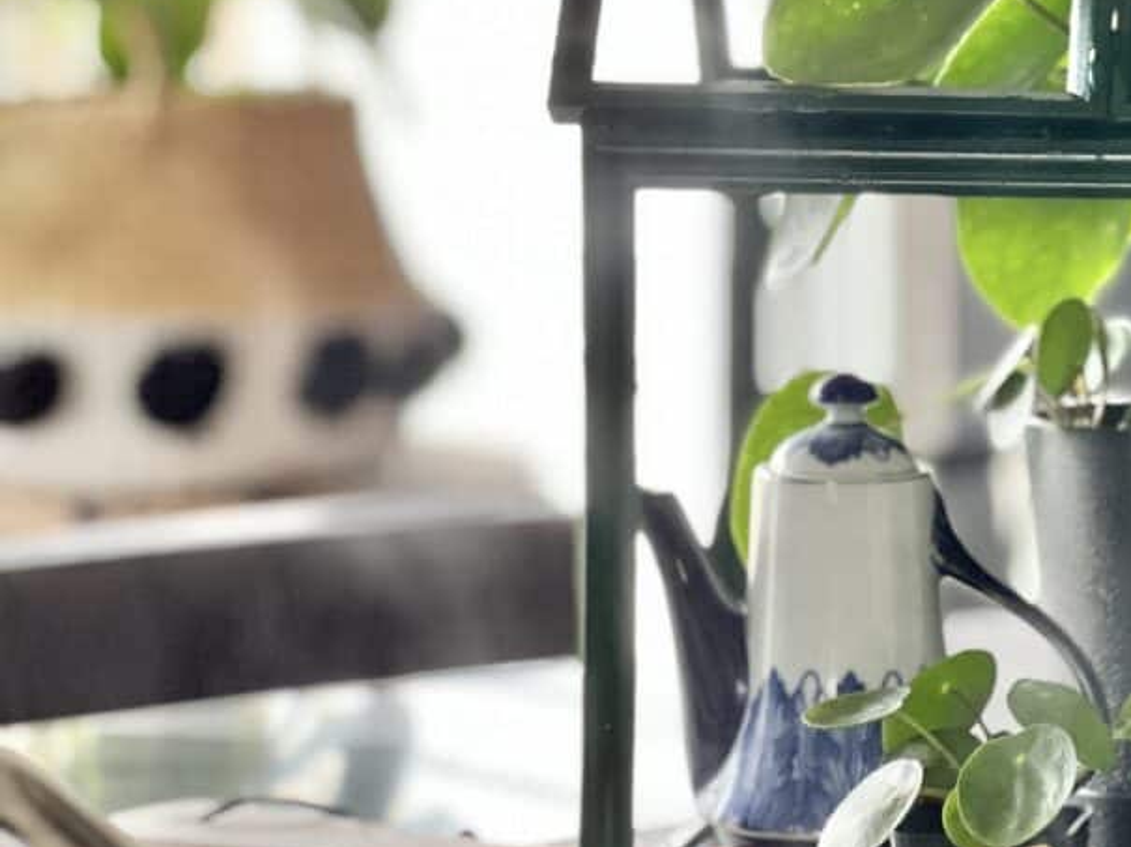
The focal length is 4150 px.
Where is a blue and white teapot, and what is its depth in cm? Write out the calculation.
Location: (814, 623)
Opposite edges: (733, 846), (875, 389)
Size in pixels = sqrt((875 - 733)**2 + (846 - 389)**2) = 479 px
Actual size ~ 17.4 cm
Distance = focal length * actual size / size in pixels = 4150 * 17.4 / 479 = 150.8 cm
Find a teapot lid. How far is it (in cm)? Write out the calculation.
Location: (844, 440)
Opposite edges: (782, 442), (909, 449)
Size in pixels = sqrt((909 - 782)**2 + (449 - 442)**2) = 127 px
Actual size ~ 4.6 cm
Distance = focal length * actual size / size in pixels = 4150 * 4.6 / 127 = 150.3 cm
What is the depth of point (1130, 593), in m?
1.508
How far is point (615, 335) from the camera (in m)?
1.486
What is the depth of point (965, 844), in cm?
138.6
